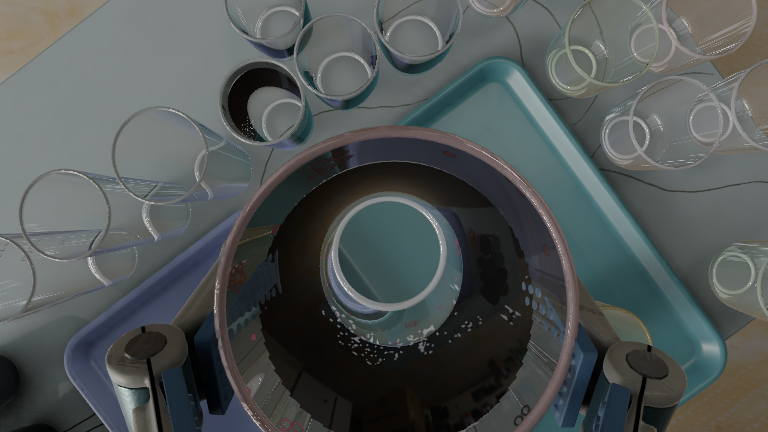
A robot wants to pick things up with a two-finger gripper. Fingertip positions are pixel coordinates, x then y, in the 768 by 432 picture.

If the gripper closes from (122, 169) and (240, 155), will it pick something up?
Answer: No

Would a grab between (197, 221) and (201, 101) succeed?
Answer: Yes

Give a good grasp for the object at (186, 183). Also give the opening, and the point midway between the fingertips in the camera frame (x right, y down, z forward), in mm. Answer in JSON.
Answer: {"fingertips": [[185, 217], [196, 106]], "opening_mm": 80, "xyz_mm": [-138, -39, 331]}

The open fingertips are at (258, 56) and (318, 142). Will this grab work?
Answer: Yes

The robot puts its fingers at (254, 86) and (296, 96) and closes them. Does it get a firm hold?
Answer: No

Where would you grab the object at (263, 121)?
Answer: [[219, 82], [330, 100]]

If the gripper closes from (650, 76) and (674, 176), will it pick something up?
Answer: Yes

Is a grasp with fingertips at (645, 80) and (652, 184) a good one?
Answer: Yes

